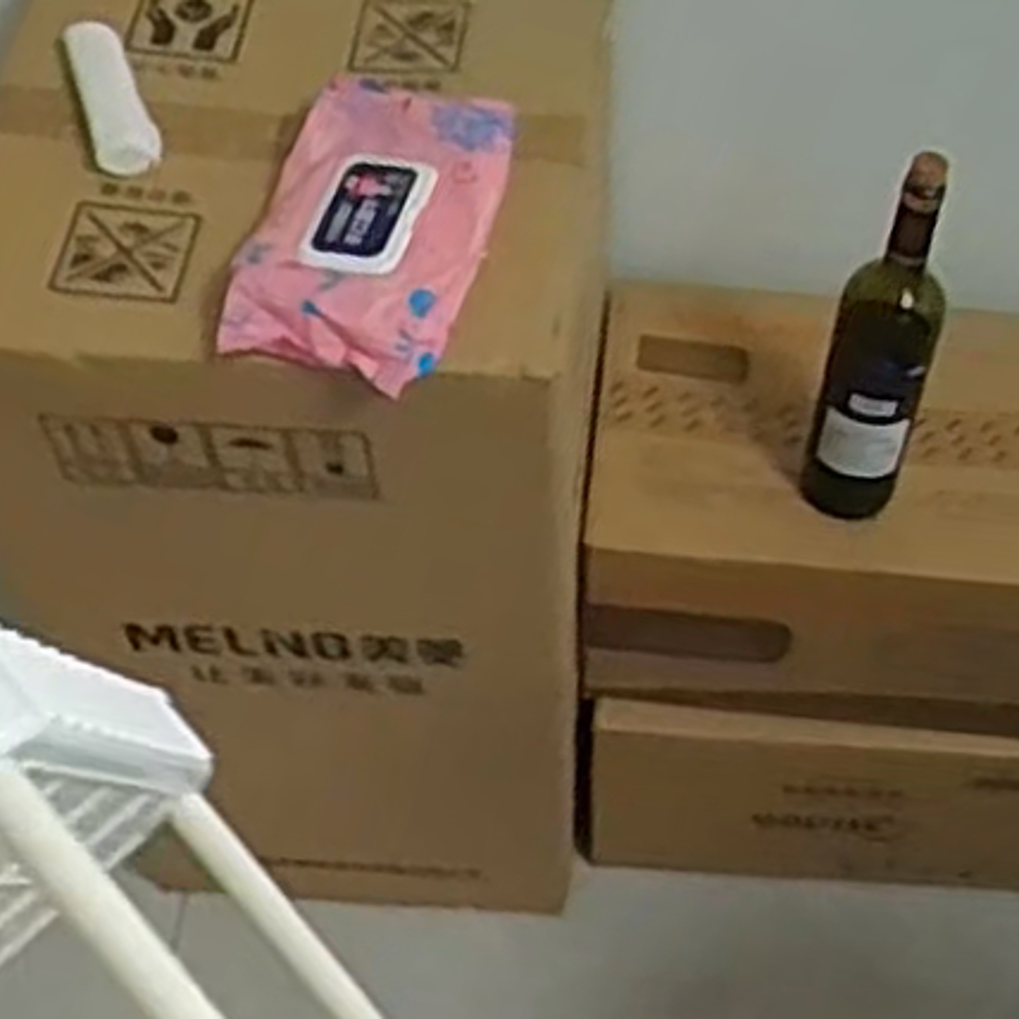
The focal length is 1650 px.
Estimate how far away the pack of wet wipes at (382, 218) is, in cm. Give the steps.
Edge pixels: (465, 97), (388, 398)
Physical size: about 18.4 cm
Apparent size = sqrt((465 - 388)^2 + (398 - 97)^2) = 311 px
Depth = focal length * physical size / apparent size = 1650 * 18.4 / 311 = 97.6 cm
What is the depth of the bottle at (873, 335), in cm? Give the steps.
Edge pixels: (933, 150), (839, 518)
Physical size: about 26.5 cm
Apparent size = sqrt((933 - 839)^2 + (518 - 150)^2) = 380 px
Depth = focal length * physical size / apparent size = 1650 * 26.5 / 380 = 115.1 cm
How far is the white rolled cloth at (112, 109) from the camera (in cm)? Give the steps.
Edge pixels: (92, 20), (134, 176)
Physical size: about 10.3 cm
Apparent size = sqrt((134 - 92)^2 + (176 - 20)^2) = 162 px
Depth = focal length * physical size / apparent size = 1650 * 10.3 / 162 = 104.9 cm
